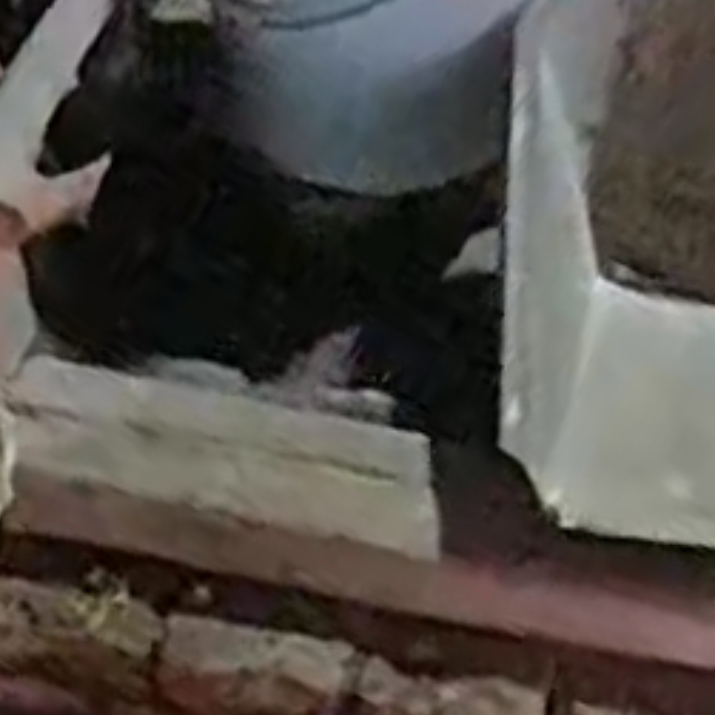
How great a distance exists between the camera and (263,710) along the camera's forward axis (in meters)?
1.119

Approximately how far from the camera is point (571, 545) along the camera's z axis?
109.1 cm

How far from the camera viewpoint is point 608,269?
4.655ft

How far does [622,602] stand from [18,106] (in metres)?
0.464

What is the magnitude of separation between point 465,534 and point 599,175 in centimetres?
42.4

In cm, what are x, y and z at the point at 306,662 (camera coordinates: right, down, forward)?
(-3.2, 18.8, 111.8)

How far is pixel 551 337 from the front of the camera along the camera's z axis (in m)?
1.166

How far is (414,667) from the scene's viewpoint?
1.104 m

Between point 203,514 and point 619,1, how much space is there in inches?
20.94

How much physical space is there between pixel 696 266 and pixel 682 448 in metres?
0.239

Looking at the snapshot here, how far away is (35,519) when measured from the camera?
3.706ft

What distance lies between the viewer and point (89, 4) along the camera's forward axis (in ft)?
3.754

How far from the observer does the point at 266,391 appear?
1.240 metres

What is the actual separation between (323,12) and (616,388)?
337 mm

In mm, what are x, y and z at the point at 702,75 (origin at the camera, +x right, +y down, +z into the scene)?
(265, -217, 1384)

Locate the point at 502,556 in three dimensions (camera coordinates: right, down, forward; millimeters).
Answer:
(88, 121, 1096)

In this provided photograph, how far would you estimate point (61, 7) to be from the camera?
1130 mm
